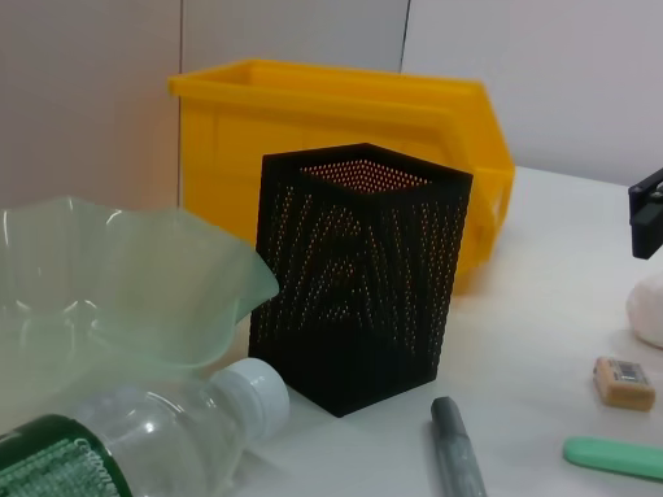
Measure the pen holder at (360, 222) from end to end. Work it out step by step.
Real size ~ 13.9 cm
Edges: (325, 409), (372, 145)
Size in pixels = sqrt((372 - 325)**2 + (409 - 145)**2) = 268 px
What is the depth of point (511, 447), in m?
0.358
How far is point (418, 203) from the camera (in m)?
0.345
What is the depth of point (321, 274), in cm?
35.6
